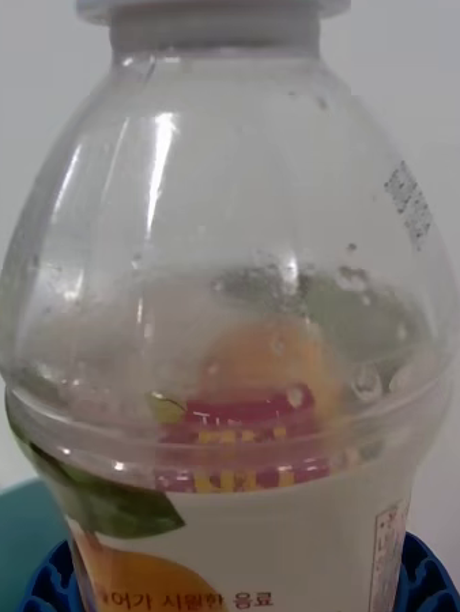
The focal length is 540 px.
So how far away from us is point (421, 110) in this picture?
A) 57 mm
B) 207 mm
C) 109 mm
B) 207 mm
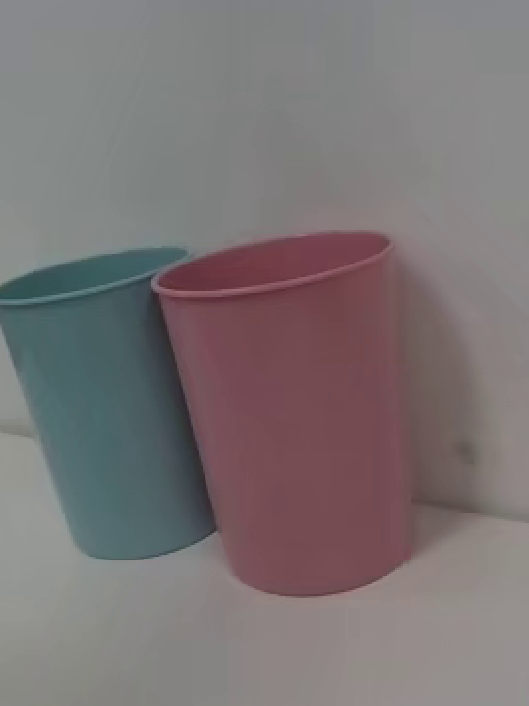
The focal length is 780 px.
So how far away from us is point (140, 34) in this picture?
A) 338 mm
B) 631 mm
B) 631 mm
